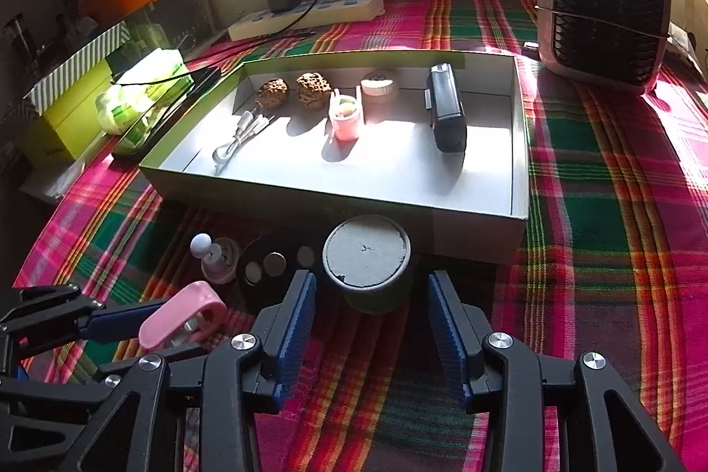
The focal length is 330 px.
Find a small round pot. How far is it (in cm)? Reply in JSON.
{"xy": [379, 82], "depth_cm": 22.7}
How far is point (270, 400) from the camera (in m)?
0.064
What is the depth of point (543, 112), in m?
0.207
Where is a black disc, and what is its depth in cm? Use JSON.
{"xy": [276, 266], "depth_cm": 13.3}
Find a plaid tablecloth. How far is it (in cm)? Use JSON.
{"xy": [635, 180], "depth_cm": 15.2}
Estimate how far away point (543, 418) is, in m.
0.049
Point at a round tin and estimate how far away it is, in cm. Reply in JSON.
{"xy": [368, 268], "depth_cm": 11.8}
